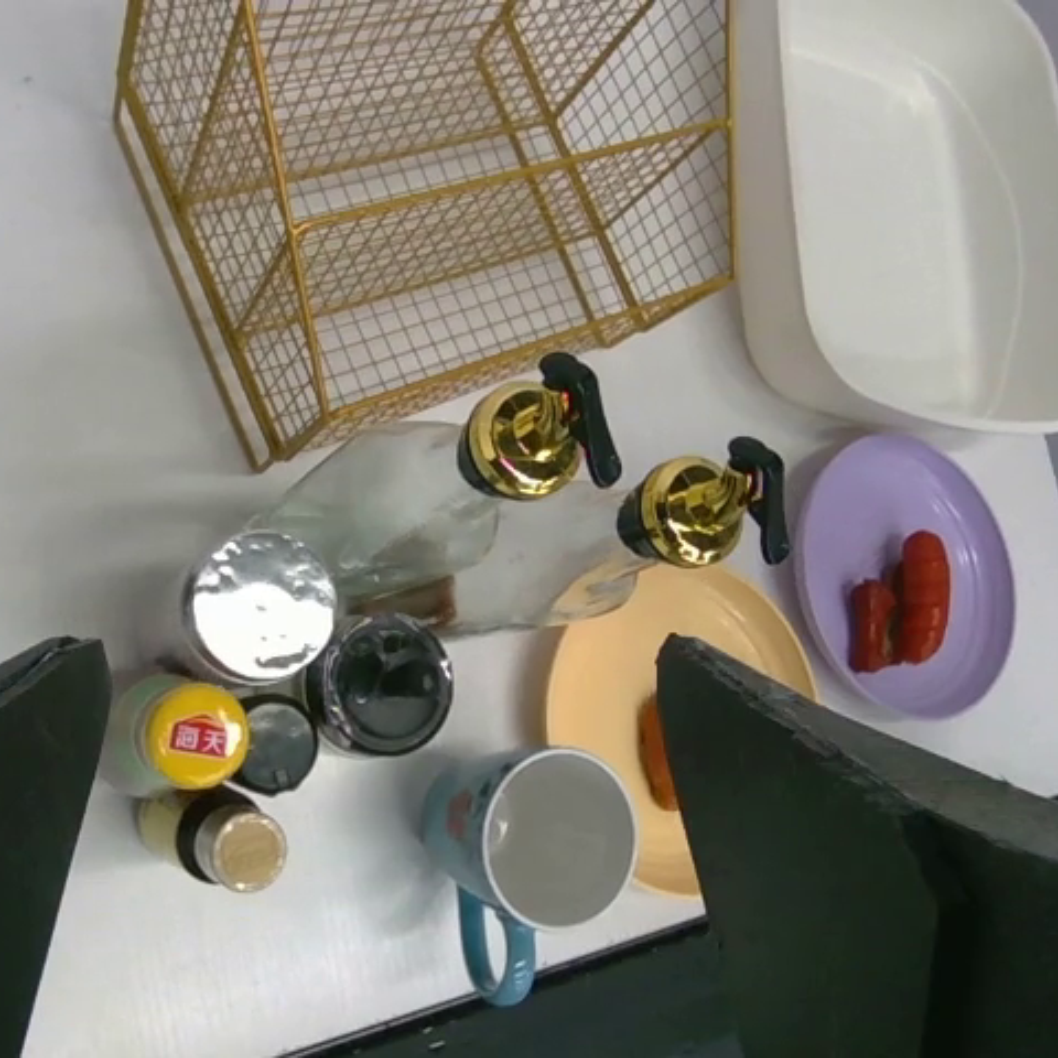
Of the purple plate at (891, 490) and the silver-lidded jar at (254, 596), the smaller one in real life is the silver-lidded jar.
Horizontal move in the image needed to bring the purple plate at (891, 490) to the silver-lidded jar at (254, 596): left.
The translation of the silver-lidded jar at (254, 596) that puts it where the black-lidded jar at (378, 677) is, in camera coordinates, is 1.8 inches to the right, 1.5 inches down and 2.0 inches forward.
The blue mug is placed, relative to the silver-lidded jar at (254, 596), to the right in this shot.
The depth of the purple plate at (891, 490) relative to the blue mug, from the camera's perspective: farther.
The blue mug is the target; the vertical direction the purple plate at (891, 490) needs to travel in the image is down.
